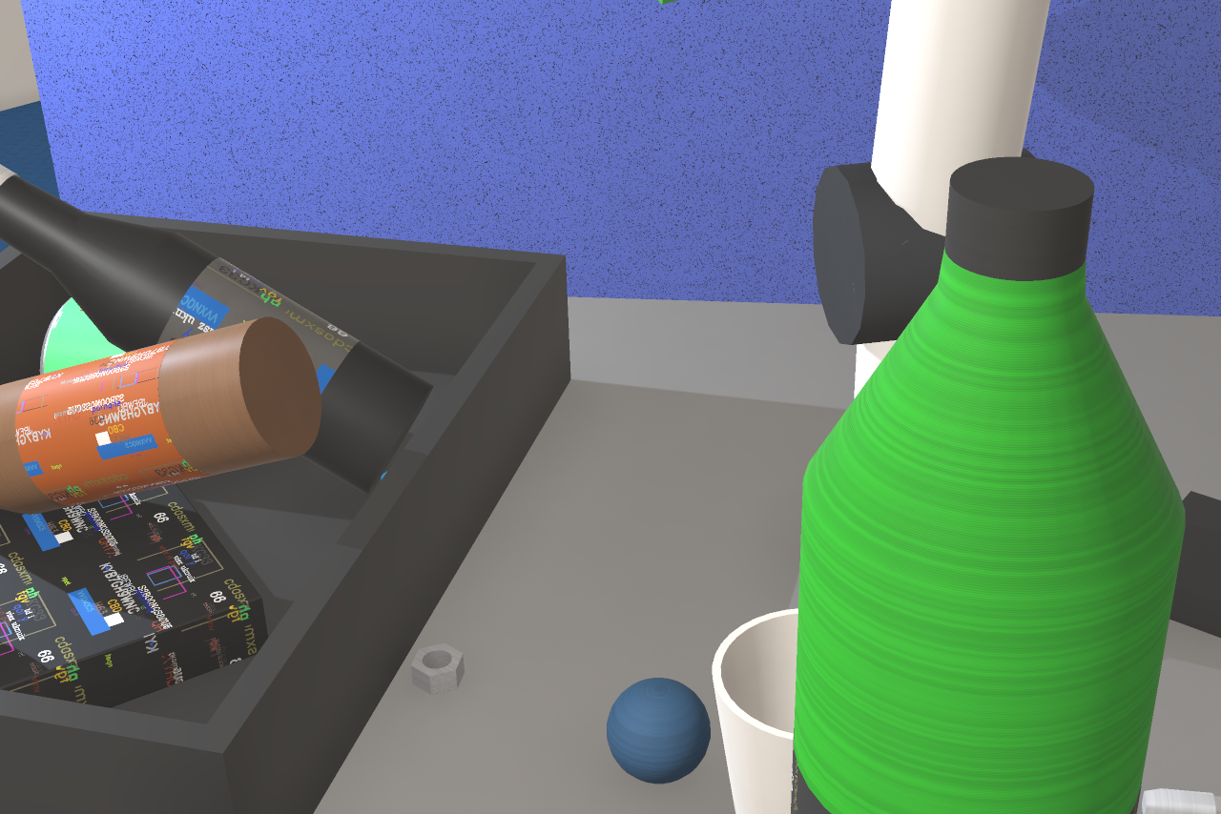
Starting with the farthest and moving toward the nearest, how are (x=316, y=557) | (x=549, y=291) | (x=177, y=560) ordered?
(x=549, y=291) → (x=316, y=557) → (x=177, y=560)

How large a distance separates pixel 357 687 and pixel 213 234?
35.2 centimetres

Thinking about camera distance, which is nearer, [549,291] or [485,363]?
[485,363]

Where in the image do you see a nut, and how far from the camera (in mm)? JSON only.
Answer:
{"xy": [438, 668], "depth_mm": 704}

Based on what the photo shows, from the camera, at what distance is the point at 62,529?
763 mm

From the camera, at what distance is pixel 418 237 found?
54.02 inches

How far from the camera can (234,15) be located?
1.297 meters

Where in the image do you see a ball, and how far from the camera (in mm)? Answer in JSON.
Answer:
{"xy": [658, 730], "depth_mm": 633}

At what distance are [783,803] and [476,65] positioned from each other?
2.733 ft

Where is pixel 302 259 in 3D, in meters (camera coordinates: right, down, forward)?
(-0.167, -0.080, 0.929)

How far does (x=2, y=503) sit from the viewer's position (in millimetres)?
748

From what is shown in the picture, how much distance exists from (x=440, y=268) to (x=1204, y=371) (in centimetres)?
41.6

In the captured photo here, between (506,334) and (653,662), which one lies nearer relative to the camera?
(653,662)

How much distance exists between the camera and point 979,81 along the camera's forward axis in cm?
62.3

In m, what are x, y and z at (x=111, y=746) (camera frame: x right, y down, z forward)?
(-0.169, 0.115, 0.578)

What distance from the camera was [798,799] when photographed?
43.9 cm

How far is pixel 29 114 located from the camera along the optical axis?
3.806 m

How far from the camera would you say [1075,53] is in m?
1.235

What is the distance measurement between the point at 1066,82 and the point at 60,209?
76.1cm
